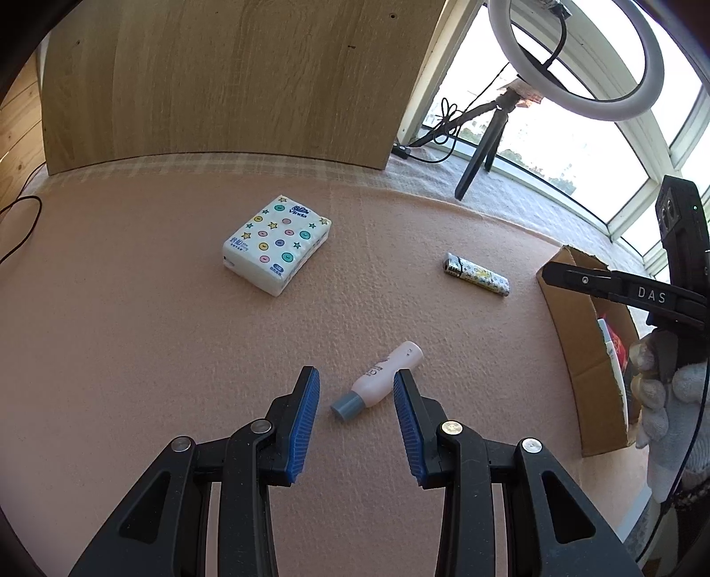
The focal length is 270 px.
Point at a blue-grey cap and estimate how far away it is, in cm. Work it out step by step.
Pixel: (351, 403)
Endpoints: (336, 415), (361, 397)
Span in the image = sqrt((361 - 336)^2 + (415 - 397)^2) = 31 px
Actual span ≈ 1.8 cm
Distance from the camera = focal length * actual span / span in the image = 270 * 1.8 / 31 = 15.7 cm
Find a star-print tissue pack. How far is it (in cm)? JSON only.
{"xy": [267, 251], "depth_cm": 17.9}
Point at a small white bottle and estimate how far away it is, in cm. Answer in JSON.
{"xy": [376, 383], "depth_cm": 16.4}
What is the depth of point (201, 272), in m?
0.187
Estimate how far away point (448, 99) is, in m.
0.329
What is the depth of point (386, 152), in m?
0.309
